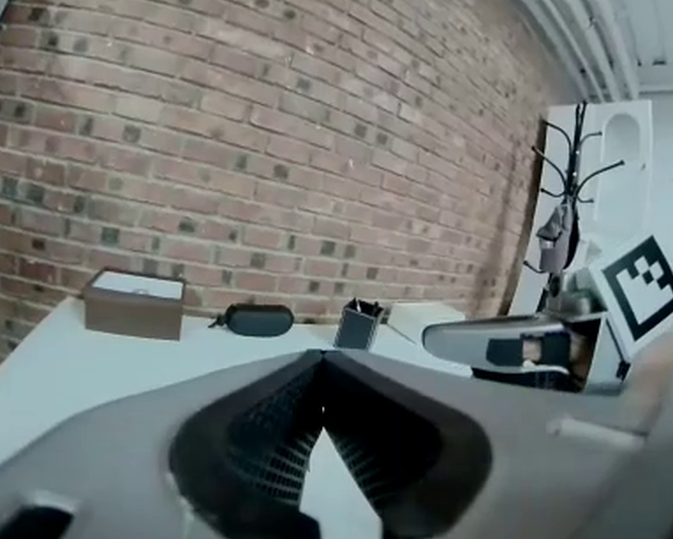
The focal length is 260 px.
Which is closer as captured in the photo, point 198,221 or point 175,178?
point 175,178

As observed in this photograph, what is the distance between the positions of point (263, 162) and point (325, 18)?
17.73 inches

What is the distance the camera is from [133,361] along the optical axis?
0.406 m

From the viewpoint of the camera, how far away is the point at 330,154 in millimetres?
670

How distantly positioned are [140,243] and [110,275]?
9.9cm

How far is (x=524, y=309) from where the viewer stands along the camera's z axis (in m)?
1.246

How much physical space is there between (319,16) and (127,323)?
0.881m

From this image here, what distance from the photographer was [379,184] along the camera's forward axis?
776 millimetres

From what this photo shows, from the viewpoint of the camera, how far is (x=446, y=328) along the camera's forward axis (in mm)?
195

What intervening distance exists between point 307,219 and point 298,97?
322mm

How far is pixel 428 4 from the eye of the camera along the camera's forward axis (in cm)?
64.8

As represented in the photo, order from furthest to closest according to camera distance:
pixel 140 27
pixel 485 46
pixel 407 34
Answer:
pixel 485 46
pixel 407 34
pixel 140 27

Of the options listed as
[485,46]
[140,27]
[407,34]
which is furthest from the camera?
[485,46]

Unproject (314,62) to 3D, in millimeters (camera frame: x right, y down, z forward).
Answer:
(-53, -535, 562)

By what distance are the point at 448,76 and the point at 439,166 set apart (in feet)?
1.137

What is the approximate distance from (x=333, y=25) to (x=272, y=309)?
78.6cm

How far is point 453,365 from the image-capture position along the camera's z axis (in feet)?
2.397

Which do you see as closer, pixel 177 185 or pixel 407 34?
pixel 177 185

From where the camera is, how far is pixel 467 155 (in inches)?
37.01

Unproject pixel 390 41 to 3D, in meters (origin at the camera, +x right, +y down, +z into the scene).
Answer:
(0.180, -0.698, 0.636)

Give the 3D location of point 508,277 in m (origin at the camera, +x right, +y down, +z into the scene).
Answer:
(0.955, 0.070, 1.370)

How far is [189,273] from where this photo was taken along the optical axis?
598 mm

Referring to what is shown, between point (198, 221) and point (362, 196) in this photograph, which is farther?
point (362, 196)
